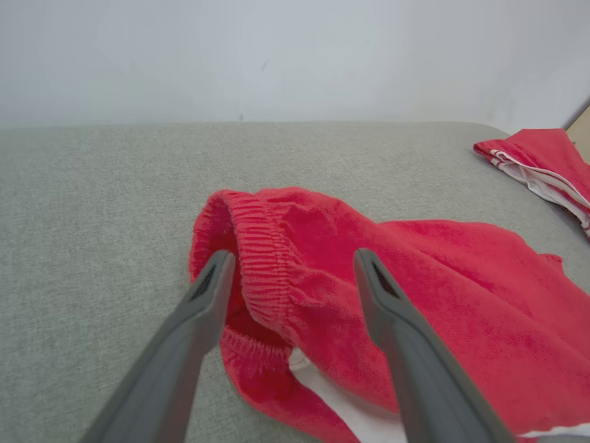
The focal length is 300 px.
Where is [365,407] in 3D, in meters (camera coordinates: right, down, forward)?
(0.030, 0.080, 0.126)

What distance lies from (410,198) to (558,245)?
0.174m

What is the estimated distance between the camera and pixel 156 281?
167mm

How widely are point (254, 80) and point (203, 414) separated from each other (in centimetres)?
50.9

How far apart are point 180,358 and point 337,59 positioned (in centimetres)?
60.1

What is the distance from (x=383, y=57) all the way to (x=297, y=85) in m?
0.186

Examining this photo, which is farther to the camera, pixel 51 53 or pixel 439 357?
pixel 51 53

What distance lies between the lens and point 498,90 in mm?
823

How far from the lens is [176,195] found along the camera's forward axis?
0.727 ft

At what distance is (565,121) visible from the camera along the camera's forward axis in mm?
1114

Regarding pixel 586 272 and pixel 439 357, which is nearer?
pixel 439 357

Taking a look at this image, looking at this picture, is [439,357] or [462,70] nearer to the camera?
[439,357]

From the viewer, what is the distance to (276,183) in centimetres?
26.0

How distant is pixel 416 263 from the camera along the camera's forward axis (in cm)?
16.3

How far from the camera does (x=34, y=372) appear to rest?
123mm

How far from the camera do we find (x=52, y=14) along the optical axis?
1.143 feet

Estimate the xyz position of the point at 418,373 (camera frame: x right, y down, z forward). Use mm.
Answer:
(27, 33, 64)

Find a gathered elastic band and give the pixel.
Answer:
(262, 246)
